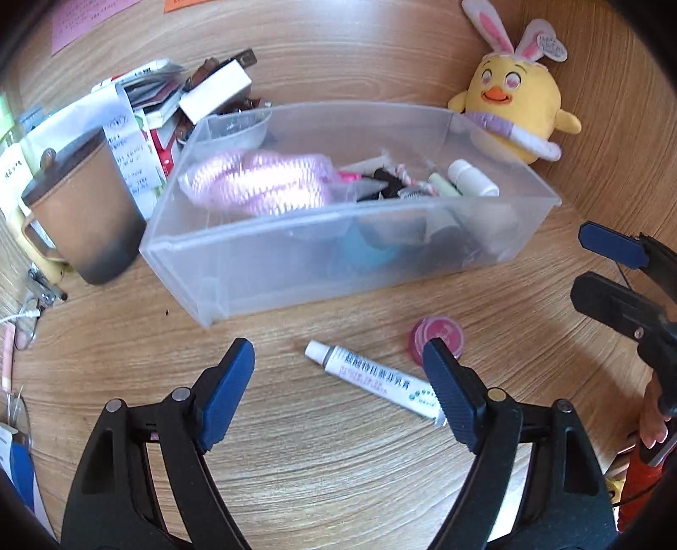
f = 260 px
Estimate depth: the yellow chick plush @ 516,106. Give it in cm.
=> 21.6 cm
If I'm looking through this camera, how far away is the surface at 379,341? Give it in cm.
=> 15.0 cm
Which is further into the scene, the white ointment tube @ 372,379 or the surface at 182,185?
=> the white ointment tube @ 372,379
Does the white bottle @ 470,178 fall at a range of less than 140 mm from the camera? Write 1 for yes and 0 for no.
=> 0
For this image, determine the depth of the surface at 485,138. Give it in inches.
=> 7.5 in
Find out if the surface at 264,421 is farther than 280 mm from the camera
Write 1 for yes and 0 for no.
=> 0
